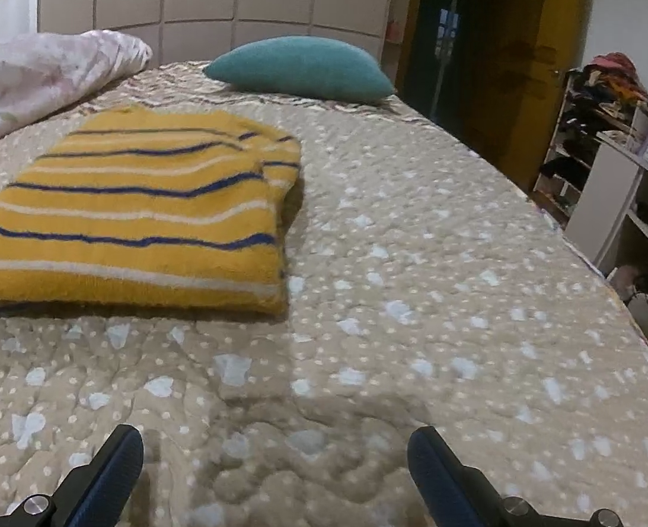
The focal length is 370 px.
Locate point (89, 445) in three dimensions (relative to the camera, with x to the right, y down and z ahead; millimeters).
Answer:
(-87, 66, 103)

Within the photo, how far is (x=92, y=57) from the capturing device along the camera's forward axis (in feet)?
2.338

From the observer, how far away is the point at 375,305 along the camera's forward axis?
20.1cm

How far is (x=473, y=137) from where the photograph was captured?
9.484 ft

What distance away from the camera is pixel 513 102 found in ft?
7.742

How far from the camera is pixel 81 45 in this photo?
0.672 m

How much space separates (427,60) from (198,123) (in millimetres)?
3114

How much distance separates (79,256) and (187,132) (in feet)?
0.436

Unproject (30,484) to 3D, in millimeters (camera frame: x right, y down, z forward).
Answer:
(-107, 77, 82)

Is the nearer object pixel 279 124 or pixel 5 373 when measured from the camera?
pixel 5 373

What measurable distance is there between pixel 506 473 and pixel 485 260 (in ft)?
0.571

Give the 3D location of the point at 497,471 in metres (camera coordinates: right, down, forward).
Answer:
(0.079, 0.085, 0.127)

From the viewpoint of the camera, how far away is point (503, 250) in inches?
11.38

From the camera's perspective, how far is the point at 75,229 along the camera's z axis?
152 mm

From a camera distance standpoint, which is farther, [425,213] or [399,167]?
[399,167]

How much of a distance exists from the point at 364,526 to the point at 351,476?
0.067 ft

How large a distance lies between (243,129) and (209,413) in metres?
0.209

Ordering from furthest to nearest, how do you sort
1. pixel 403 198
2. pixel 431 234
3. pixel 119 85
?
pixel 119 85
pixel 403 198
pixel 431 234

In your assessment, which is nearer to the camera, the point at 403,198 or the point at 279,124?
the point at 403,198

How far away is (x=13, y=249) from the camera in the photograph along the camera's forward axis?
0.446 ft

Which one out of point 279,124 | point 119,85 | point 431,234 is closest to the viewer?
point 431,234

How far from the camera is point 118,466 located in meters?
0.078

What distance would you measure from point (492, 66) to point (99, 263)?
332.6cm
